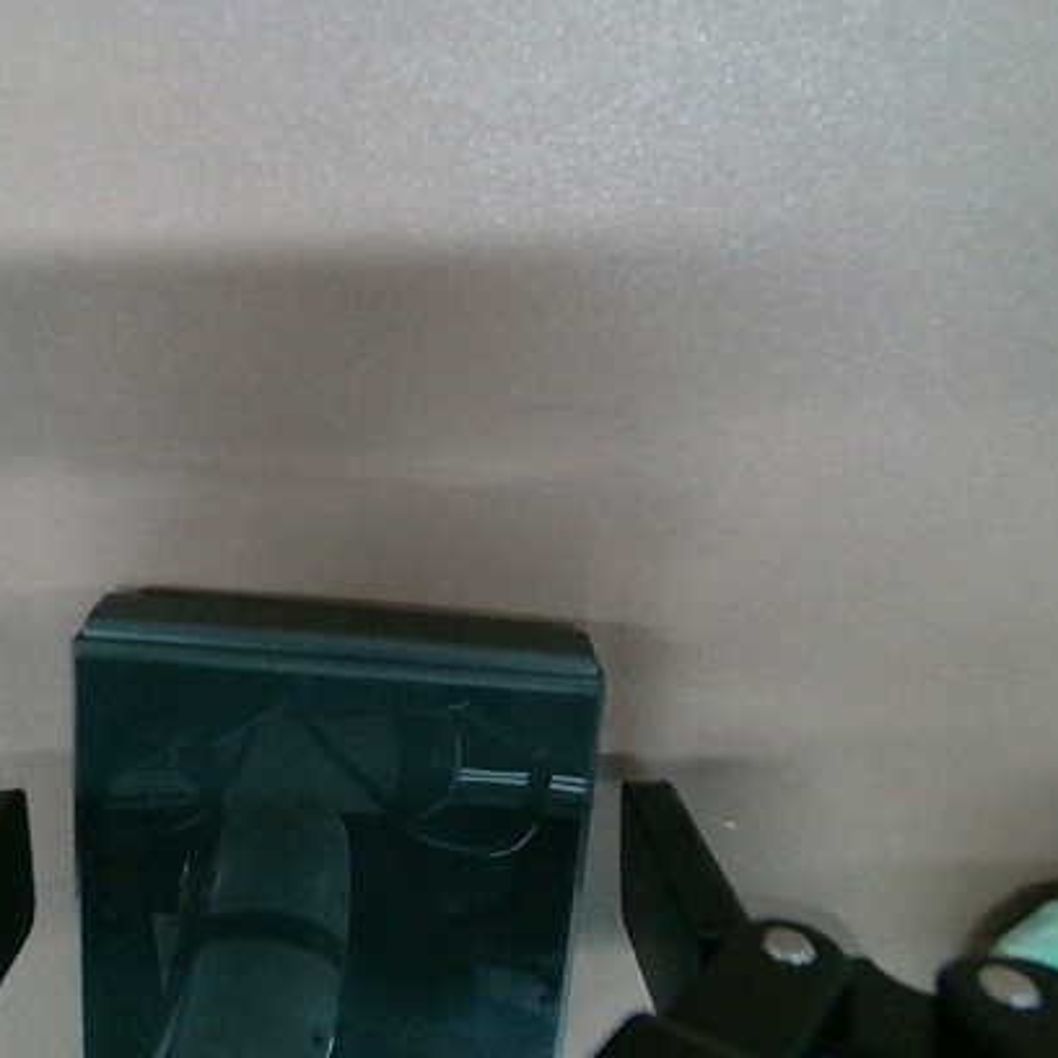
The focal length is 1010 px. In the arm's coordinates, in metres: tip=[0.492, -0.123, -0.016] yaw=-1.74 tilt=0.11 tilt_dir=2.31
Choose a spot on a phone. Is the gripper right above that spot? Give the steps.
Phone: at (338, 854)
Where the gripper would land: (326, 804)
Gap right in the image ≈ 0.005 m
Gap up in the image ≈ 0.008 m (measured in the arm's xy plane; from this camera angle, the point appears below the landing spot)
Image right, in the arm's axes = (cos(yaw), sin(yaw)) = (cos(-1.74), sin(-1.74)) = (-0.168, -0.986)
Image up, in the arm's axes = (-sin(yaw), cos(yaw)) = (0.986, -0.168)
Move = gap right × image right + gap up × image up = 0.005 × (-0.168, -0.986) + 0.008 × (0.986, -0.168) = (0.007, -0.006) m
Goal = tip + move = (0.492, -0.123) + (0.007, -0.006) = (0.499, -0.129) m
Length of the move = √(0.007² + (-0.006)²) = 0.009 m
Lined up (within 0.02 m)? 0.009 < 0.02, so yes
